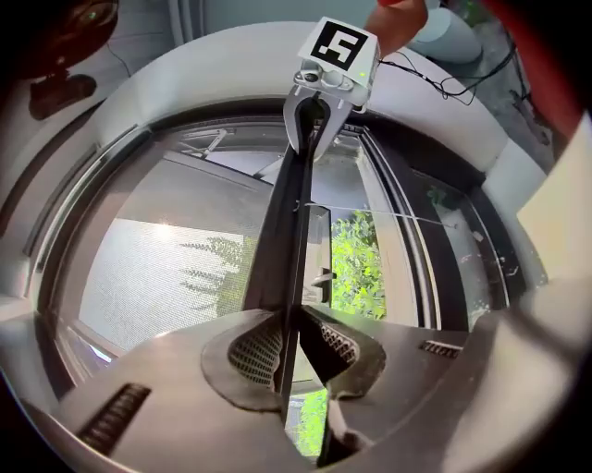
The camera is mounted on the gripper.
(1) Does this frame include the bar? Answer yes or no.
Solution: Yes
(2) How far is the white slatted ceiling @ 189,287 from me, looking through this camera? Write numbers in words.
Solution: No white slatted ceiling in view
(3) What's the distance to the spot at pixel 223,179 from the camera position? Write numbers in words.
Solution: Fifty centimetres
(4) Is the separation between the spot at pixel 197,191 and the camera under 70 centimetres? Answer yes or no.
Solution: Yes
